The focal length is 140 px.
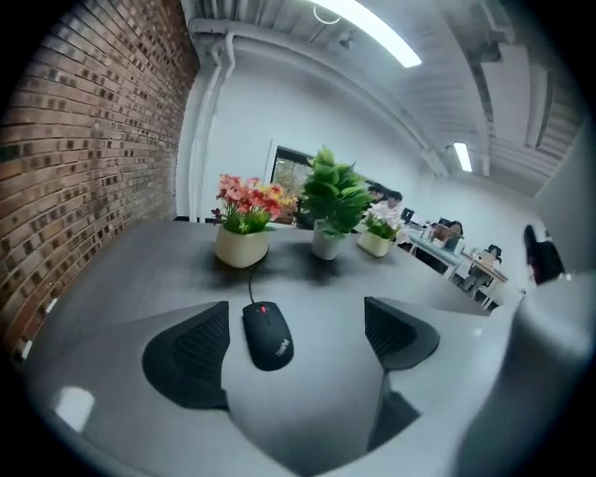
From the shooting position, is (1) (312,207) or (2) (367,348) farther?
(1) (312,207)

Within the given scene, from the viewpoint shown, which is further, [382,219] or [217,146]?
[217,146]

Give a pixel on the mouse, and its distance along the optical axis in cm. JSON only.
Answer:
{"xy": [266, 336], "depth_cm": 15.4}

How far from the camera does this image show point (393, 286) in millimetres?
372

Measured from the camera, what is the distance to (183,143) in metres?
1.418

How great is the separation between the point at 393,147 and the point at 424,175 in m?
1.704

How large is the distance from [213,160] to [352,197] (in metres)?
2.093

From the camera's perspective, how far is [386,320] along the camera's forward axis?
58mm

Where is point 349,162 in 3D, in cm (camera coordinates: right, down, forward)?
(97.1, -137.8, 240.0)

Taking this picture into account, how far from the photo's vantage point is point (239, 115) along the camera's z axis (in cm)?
151.8

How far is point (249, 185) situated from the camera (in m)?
0.258

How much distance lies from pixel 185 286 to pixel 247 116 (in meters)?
2.274

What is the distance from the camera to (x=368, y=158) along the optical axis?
8.059ft

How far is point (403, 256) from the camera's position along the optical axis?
63.9 cm

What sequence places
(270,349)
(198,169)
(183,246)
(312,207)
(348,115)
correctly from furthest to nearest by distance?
(348,115) → (198,169) → (312,207) → (183,246) → (270,349)

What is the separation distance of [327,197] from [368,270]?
10.70 inches

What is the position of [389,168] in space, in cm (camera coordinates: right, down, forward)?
(208.4, -153.4, 269.9)

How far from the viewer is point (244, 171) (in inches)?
75.67
